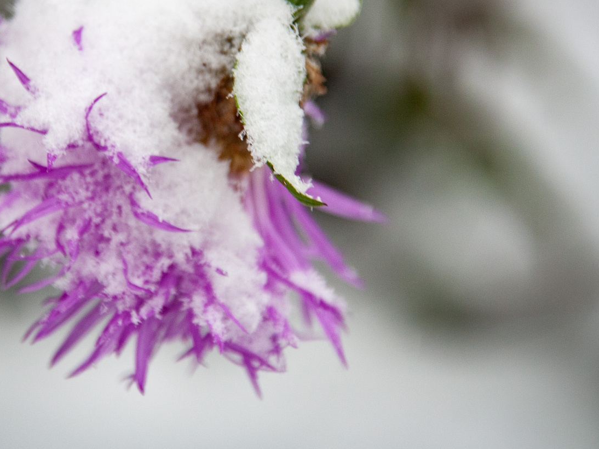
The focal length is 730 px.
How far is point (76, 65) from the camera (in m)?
0.055
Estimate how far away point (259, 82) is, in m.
0.049
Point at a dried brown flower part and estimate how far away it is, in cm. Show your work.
Location: (230, 120)
Edges: (204, 144), (327, 45)
Size in the image = √((327 - 204)² + (144 - 45)²) = 158 px
Real size ≈ 1.3 cm
Depth = focal length · real size / size in the image = 730 · 1.3 / 158 = 6.0 cm
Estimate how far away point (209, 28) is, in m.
0.057
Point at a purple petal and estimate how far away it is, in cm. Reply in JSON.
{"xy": [344, 204], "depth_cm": 7.5}
